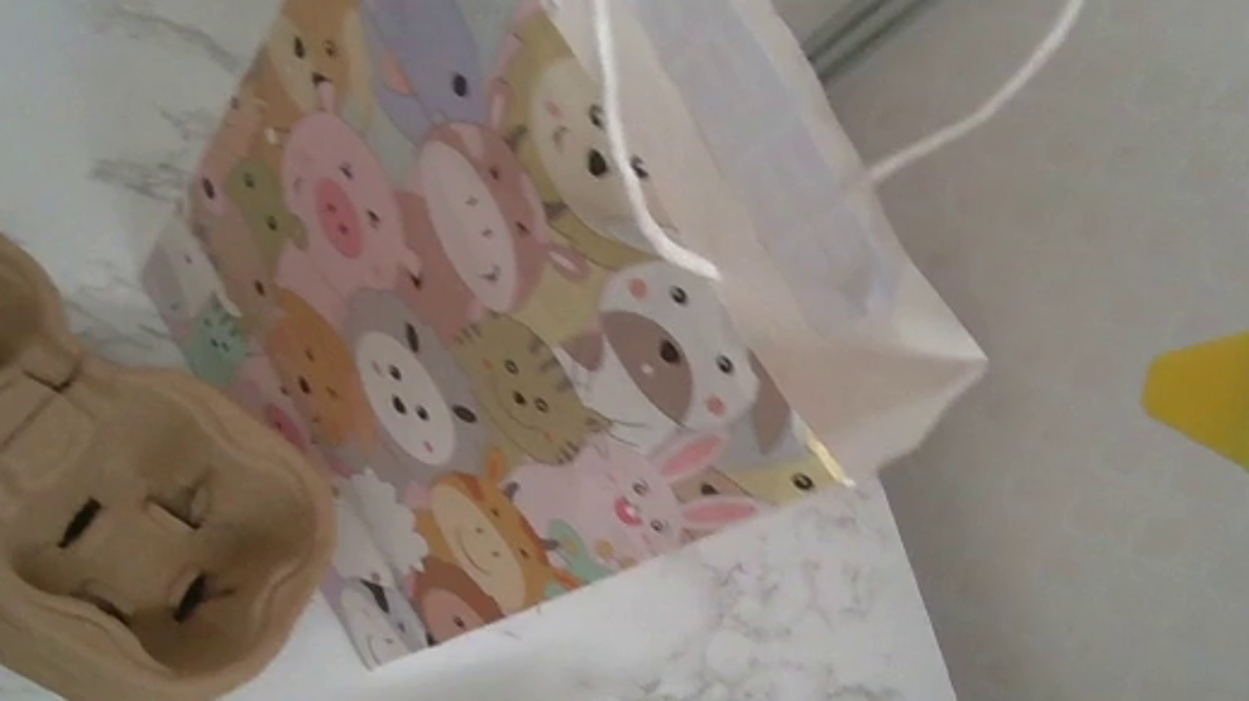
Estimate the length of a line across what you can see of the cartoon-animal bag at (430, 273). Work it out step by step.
Physical span ≈ 20.2 cm
Opposite edges: (281, 12), (604, 577)
Span in pixels = √((604 − 281)² + (577 − 12)²) = 651 px
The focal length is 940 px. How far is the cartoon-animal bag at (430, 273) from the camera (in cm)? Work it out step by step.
Depth = focal length × physical span ÷ span in pixels = 940 × 20.2 ÷ 651 = 29.2 cm
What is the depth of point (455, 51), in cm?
24.5
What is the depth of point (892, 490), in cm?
82.2
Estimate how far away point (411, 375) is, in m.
0.315
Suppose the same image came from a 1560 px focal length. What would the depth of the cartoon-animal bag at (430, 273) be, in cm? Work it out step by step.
Depth = focal length × physical span ÷ span in pixels = 1560 × 20.2 ÷ 651 = 48.4 cm
